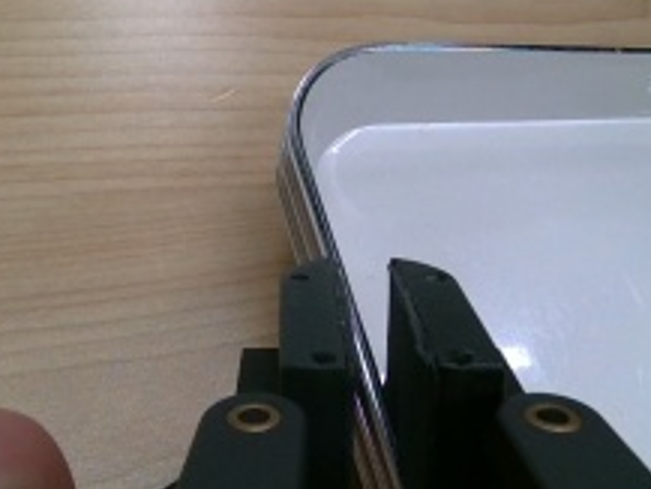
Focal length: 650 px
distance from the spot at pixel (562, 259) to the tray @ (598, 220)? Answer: approximately 19 millimeters
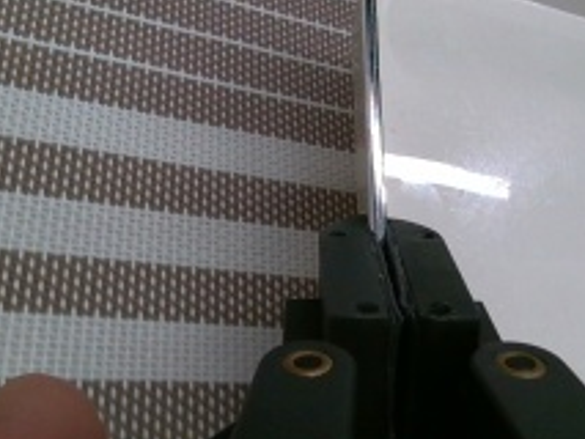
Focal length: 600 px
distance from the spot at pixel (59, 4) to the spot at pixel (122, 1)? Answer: approximately 14 millimeters
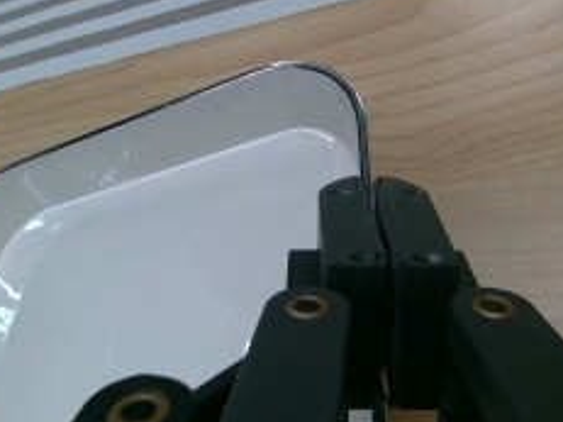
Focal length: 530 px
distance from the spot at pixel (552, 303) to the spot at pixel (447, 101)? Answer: approximately 71 millimeters
